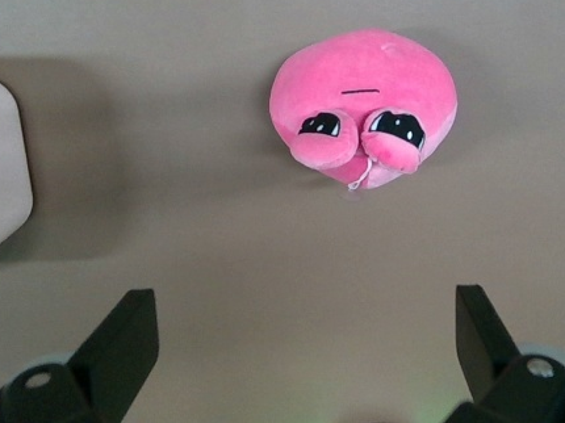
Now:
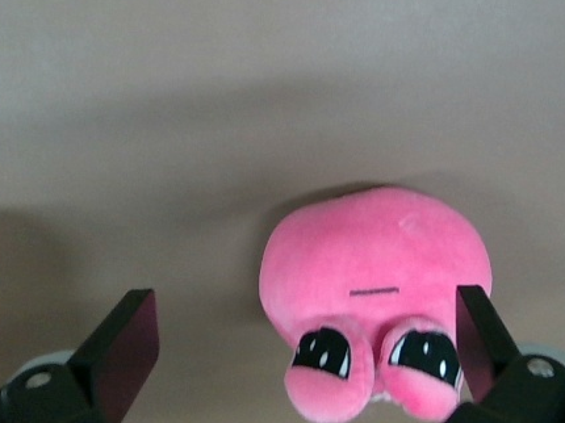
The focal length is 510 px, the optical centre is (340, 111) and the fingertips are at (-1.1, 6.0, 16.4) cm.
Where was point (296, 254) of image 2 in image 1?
[300, 71]
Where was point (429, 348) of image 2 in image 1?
[399, 122]
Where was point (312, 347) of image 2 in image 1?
[311, 123]
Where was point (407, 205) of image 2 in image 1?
[389, 37]
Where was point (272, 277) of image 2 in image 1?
[280, 92]
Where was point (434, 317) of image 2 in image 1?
[405, 108]
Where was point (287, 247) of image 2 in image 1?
[292, 69]
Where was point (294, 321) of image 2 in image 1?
[298, 117]
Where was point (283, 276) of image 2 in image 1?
[289, 88]
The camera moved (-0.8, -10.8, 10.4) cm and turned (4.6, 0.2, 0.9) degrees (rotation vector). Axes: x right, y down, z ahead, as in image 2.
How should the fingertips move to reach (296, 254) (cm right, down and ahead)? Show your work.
Same point in image 1: (300, 71)
Lens distortion: small
With the camera's turn undone = (300, 71) rotated by (-4.6, -0.2, -0.9) degrees = (298, 113)
Disparity in y = 113 − 254 = -141 px
Pixels from centre = 113 − 111 = 2 px
Depth = (focal length × move down − pixels from centre × move ahead) / disparity = (510 × (-10.8) − 2 × 10.4) / (-141) = (-5508 − 20.8) / (-141) = -5528.8 / (-141) = 39.2 cm
Right of the camera = (x − centre x) × depth / focal length = (296 − 340) × 39.2 / 510 = -3.4 cm
Down from the camera = (y − centre y) × depth / focal length = (254 − 111) × 39.2 / 510 = 11.0 cm
Offset = (right, down, depth) − fingertips = (-3.4, 11.0, 39.2) − (-1.1, 6.0, 16.4) = (-2.3, 5.0, 22.8) cm
Between the fingers? no
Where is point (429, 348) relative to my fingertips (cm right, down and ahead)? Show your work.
Same point in image 1: (399, 122)
Lens distortion: small
With the camera's turn undone = (399, 122) rotated by (-4.6, -0.2, -0.9) degrees = (398, 162)
Disparity in y = 162 − 348 = -186 px
Pixels from centre = 162 − 111 = 51 px
Depth = (focal length × move down − pixels from centre × move ahead) / disparity = (510 × (-10.8) − 51 × 10.4) / (-186) = (-5508 − 530.4) / (-186) = -6038.4 / (-186) = 32.5 cm
Right of the camera ≈ 5.7 cm
Down from the camera ≈ 15.3 cm
Offset = (right, down, depth) − fingertips = (5.7, 15.3, 32.5) − (-1.1, 6.0, 16.4) = (6.8, 9.3, 16.1) cm
Between the fingers? no
